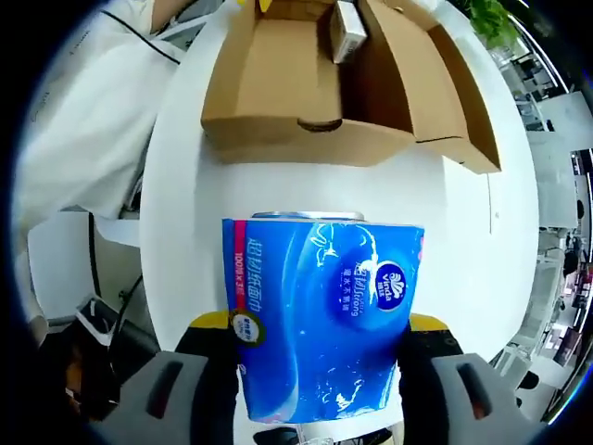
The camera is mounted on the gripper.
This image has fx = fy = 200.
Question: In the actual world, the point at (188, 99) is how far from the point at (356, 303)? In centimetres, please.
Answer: 27.9 cm.

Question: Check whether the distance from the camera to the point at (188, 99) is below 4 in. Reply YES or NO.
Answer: NO.

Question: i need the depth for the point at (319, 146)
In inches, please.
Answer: 6.0 in.

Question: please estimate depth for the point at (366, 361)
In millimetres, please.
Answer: 71 mm.

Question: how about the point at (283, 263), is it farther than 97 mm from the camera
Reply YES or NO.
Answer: NO.

